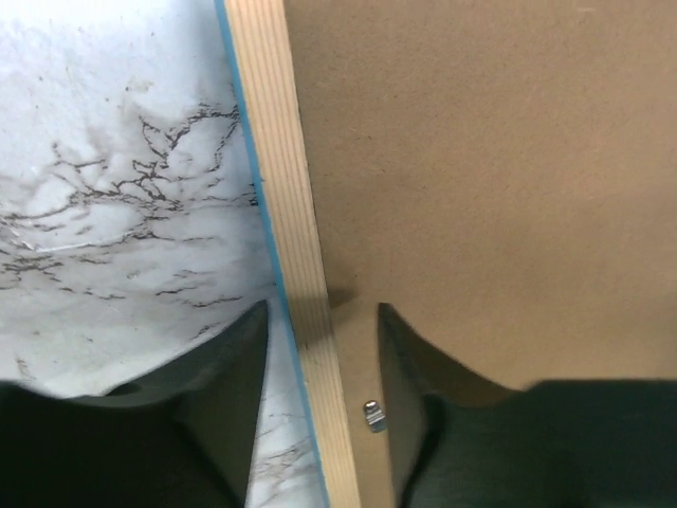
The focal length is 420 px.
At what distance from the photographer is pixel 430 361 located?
9.1 centimetres

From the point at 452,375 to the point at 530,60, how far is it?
0.120 metres

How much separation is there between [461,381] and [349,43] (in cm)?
10.0

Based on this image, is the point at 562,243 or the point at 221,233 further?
the point at 562,243

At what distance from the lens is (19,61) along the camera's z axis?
10.6 centimetres

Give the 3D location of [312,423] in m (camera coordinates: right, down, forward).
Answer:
(-0.012, 0.069, 0.173)

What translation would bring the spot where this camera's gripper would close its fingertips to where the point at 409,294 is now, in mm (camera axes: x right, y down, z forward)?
(35, -4, 22)

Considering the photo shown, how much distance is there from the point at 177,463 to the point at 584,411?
2.33 inches

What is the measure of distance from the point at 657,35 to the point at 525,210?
0.264 ft

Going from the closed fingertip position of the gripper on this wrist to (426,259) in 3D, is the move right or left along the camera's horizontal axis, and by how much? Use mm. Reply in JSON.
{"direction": "right", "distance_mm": 41}

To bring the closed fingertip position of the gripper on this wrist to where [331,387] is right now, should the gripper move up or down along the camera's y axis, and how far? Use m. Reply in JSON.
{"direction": "down", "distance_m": 0.032}

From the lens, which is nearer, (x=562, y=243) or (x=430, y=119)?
(x=430, y=119)

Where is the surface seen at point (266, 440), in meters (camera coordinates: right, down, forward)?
(-0.035, 0.084, 0.191)

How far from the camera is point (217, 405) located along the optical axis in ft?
0.278

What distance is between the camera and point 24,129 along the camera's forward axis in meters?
0.112

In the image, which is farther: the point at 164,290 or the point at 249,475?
the point at 164,290

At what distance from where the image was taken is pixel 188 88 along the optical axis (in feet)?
0.399

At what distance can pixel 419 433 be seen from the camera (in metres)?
0.069

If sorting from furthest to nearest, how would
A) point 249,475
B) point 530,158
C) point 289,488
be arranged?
point 289,488 → point 530,158 → point 249,475

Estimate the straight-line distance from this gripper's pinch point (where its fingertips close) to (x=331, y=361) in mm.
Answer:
21

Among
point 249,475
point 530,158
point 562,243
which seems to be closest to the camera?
point 249,475

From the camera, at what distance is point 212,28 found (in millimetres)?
117

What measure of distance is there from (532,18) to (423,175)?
63 millimetres

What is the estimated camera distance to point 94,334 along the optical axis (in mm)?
143

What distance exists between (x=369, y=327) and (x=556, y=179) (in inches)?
3.91

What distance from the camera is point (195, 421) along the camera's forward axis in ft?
0.237

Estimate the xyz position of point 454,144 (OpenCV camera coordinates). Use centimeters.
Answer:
(4.0, -4.1, 14.8)
